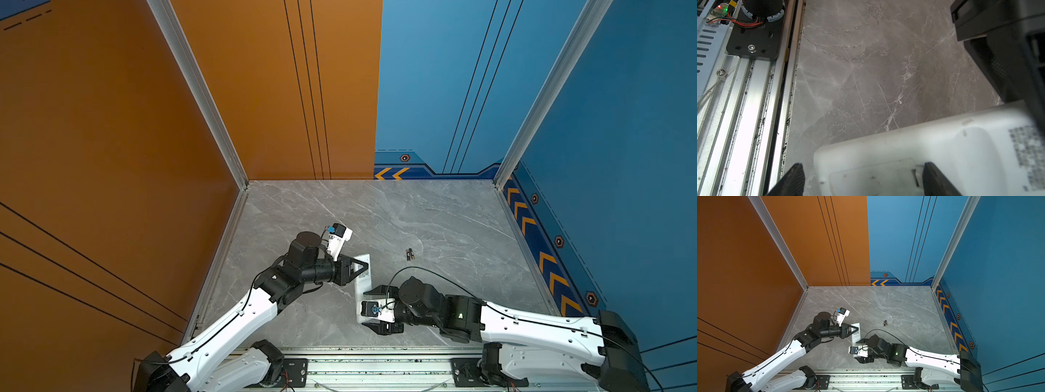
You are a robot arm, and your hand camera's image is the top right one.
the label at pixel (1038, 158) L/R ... right
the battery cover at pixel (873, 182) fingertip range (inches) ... 0.6
